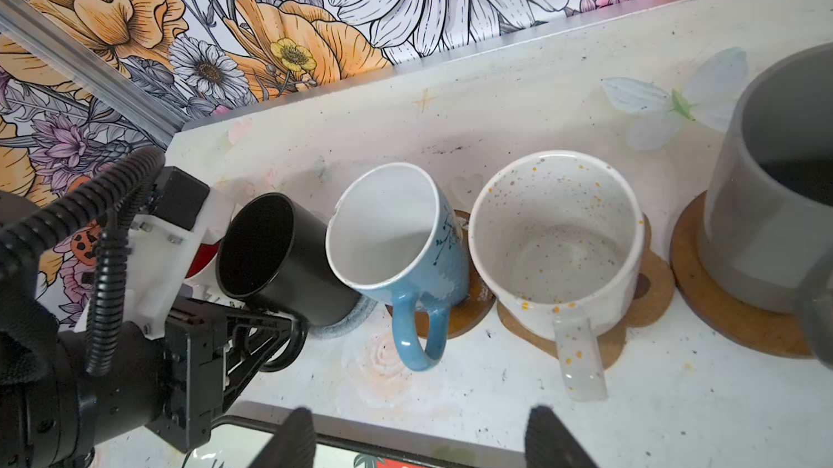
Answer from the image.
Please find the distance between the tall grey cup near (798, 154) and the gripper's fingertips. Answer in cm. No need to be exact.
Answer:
roughly 24cm
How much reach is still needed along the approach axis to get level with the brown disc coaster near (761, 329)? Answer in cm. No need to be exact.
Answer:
roughly 10cm
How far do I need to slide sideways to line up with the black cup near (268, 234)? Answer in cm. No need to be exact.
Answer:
left 13cm
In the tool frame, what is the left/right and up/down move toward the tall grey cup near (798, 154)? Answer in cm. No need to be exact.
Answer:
right 20cm, up 3cm
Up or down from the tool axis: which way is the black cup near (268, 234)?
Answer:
down
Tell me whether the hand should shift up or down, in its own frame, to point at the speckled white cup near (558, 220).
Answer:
down
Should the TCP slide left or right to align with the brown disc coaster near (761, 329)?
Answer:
right
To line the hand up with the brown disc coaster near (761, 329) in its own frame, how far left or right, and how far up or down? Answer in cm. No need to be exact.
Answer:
right 20cm, down 7cm
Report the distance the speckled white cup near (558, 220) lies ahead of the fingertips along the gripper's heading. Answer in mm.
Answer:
roughly 180mm
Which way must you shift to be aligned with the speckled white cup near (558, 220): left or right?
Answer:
right
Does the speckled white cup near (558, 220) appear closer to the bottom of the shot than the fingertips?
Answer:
no
